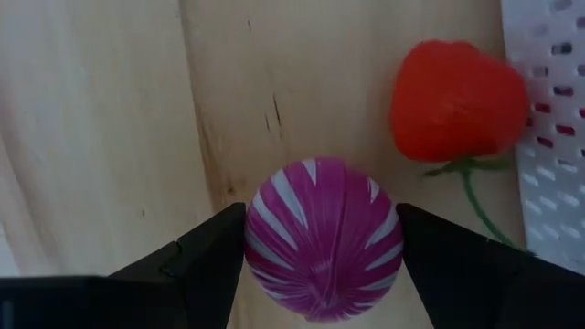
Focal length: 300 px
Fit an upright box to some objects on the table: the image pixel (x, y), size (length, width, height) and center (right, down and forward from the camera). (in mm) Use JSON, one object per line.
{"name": "red artificial flower", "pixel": [454, 100], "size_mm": [40, 35, 30], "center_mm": [52, -22, 97]}

